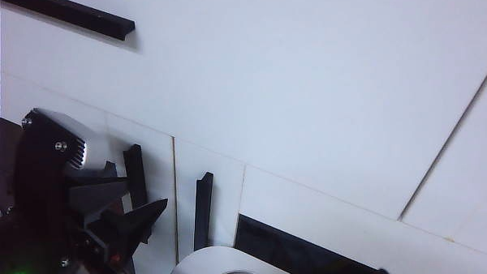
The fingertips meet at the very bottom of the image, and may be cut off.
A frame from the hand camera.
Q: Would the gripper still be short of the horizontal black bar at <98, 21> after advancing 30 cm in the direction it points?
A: Nope
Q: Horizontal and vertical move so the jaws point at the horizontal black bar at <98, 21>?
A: Left 10.9 cm, up 1.2 cm
